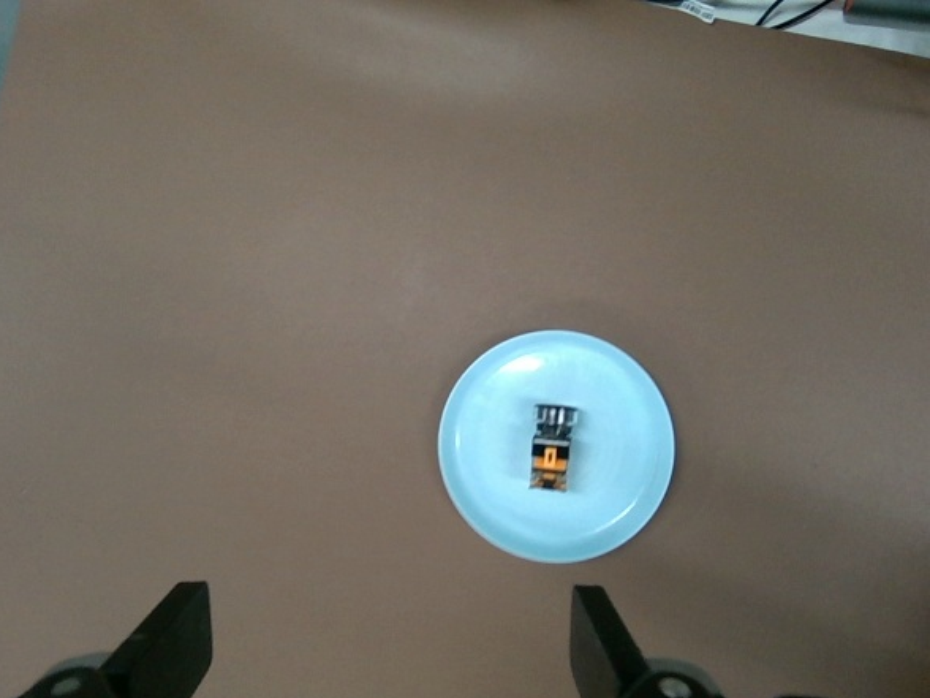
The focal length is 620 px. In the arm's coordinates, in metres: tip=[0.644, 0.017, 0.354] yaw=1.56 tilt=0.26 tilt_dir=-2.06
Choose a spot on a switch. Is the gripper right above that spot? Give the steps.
Switch: pixel (551, 447)
Going straight down, the gripper lands at: (517, 474)
Offset right in the image ~ 0.030 m
Offset up in the image ~ 0.023 m
Image right, in the arm's axes = (cos(yaw), sin(yaw)) = (cos(1.56), sin(1.56)) = (0.011, 1.000)
Image up, in the arm's axes = (-sin(yaw), cos(yaw)) = (-1.000, 0.011)
Move = offset right * image right + offset up * image up = 0.030 * (0.011, 1.000) + 0.023 * (-1.000, 0.011) = (-0.023, 0.030) m
New position = tip + move = (0.644, 0.017) + (-0.023, 0.030) = (0.621, 0.047) m
Distance to move = sqrt((-0.023)**2 + 0.030**2) = 0.038 m
Lined up (within 0.02 m)? 0.038 >= 0.02, so no
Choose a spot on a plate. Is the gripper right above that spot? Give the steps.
Plate: pixel (623, 398)
Going straight down, the gripper lands at: (517, 474)
Offset right in the image ~ 0.086 m
Offset up in the image ~ 0.061 m
Image right, in the arm's axes = (cos(yaw), sin(yaw)) = (cos(1.56), sin(1.56)) = (0.011, 1.000)
Image up, in the arm's axes = (-sin(yaw), cos(yaw)) = (-1.000, 0.011)
Move = offset right * image right + offset up * image up = 0.086 * (0.011, 1.000) + 0.061 * (-1.000, 0.011) = (-0.060, 0.087) m
New position = tip + move = (0.644, 0.017) + (-0.060, 0.087) = (0.584, 0.104) m
Distance to move = sqrt((-0.060)**2 + 0.087**2) = 0.106 m
Lined up (within 0.02 m)? 0.106 >= 0.02, so no
